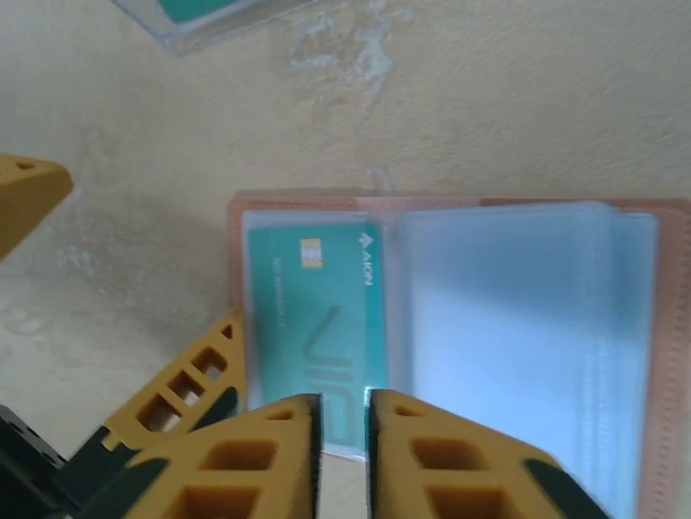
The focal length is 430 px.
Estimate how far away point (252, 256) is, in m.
0.174
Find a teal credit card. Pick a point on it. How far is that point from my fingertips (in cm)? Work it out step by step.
Where the fingertips would meet: at (346, 410), depth ≈ 9.4 cm
Teal credit card: at (317, 283), depth ≈ 16.0 cm
Ahead = object depth - fingertip depth = 16.0 - 9.4 = 6.6 cm
Right of the fingertips ≈ -1.0 cm
Down from the fingertips ≈ -2.4 cm
Total distance = sqrt(ahead^2 + right^2 + down^2) = sqrt(6.6^2 + (-1.0)^2 + (-2.4)^2) = 7.1 cm
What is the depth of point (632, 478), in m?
0.123
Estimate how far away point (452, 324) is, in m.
0.140
